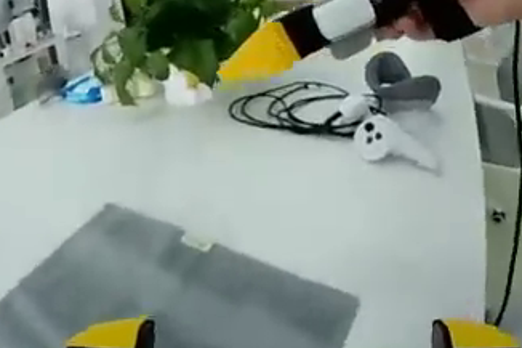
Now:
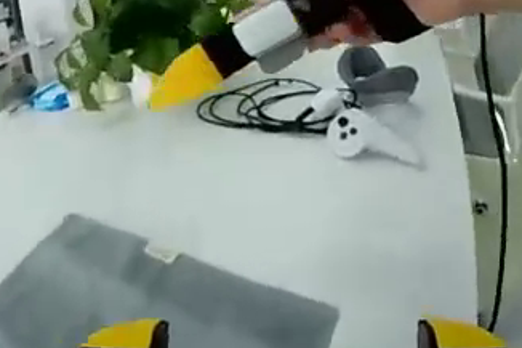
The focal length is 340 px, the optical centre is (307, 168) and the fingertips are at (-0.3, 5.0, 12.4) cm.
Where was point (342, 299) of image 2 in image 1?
[362, 291]
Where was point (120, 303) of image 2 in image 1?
[156, 288]
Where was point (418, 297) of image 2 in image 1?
[432, 295]
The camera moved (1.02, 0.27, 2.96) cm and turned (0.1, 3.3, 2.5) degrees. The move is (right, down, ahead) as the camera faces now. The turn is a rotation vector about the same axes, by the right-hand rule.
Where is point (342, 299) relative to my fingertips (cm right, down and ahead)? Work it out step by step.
In image 1: (362, 291)
Lens distortion: small
Without the rotation = (362, 291) rotated by (-0.1, -3.3, -2.5) degrees = (347, 289)
Shift in y = 289 - 299 = -10 px
Pixels from centre = 289 - 168 = 121 px
Depth = (focal length * move down - pixels from centre * move ahead) / shift = (340 * 0.27 - 121 * 2.96) / (-10) = (91.8 - 358.16) / (-10) = -266.36 / (-10) = 26.6 cm
Right of the camera: about 2.9 cm
Down from the camera: about 10.8 cm
From the fingertips = (right, down, depth) - fingertips = (2.9, 10.8, 26.6) - (-0.3, 5.0, 12.4) = (3.2, 5.8, 14.2) cm
Between the fingers? no
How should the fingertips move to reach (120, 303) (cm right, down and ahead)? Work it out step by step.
In image 1: (156, 288)
Lens distortion: too large to triangulate
Estimated depth: about 25.3 cm
Right of the camera: about -16.6 cm
Down from the camera: about 12.0 cm
From the fingertips = (right, down, depth) - fingertips = (-16.6, 12.0, 25.3) - (-0.3, 5.0, 12.4) = (-16.3, 7.0, 12.9) cm
Between the fingers? no
